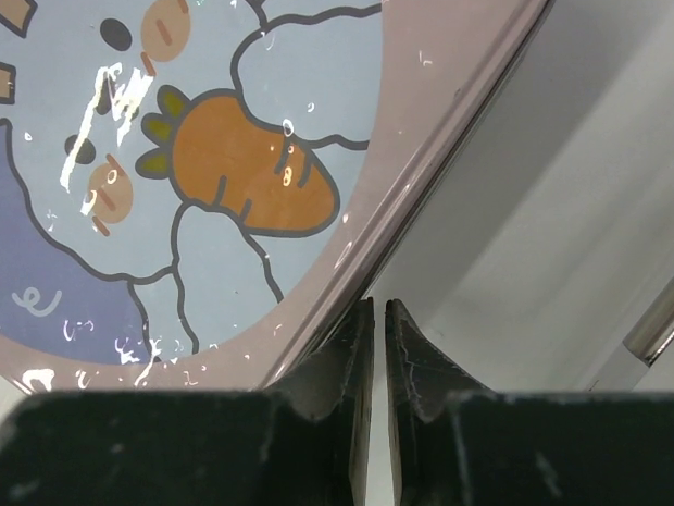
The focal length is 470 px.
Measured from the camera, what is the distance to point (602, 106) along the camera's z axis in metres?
0.15

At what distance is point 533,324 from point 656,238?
0.05 metres

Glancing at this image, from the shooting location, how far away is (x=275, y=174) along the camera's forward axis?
0.377 ft

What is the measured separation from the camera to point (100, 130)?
0.13m

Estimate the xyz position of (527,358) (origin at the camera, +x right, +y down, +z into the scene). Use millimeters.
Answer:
(72, 40, 171)

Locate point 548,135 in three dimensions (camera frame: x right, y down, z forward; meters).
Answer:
(0.073, -0.041, 0.156)

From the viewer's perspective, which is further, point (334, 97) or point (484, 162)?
point (484, 162)

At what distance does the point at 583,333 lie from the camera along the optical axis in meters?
0.16

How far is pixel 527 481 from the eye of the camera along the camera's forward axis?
2.9cm

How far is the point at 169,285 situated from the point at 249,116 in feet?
0.16

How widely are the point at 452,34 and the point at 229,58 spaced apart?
5.3 cm

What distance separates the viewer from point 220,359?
0.416ft

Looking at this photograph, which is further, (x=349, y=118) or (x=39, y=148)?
(x=39, y=148)

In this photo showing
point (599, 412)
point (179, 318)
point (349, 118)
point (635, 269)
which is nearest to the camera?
point (599, 412)

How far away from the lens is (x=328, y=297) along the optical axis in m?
0.11

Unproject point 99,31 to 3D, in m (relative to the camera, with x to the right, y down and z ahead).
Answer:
(-0.061, -0.057, 0.127)

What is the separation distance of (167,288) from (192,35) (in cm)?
6.5

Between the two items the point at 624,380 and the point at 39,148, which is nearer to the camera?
the point at 39,148

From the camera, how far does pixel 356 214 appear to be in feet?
0.35

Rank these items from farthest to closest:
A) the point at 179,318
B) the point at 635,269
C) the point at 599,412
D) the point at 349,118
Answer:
the point at 635,269
the point at 179,318
the point at 349,118
the point at 599,412

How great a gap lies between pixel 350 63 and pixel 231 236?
5.1 centimetres

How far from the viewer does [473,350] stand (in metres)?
0.18

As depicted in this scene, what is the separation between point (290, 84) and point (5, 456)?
0.09m
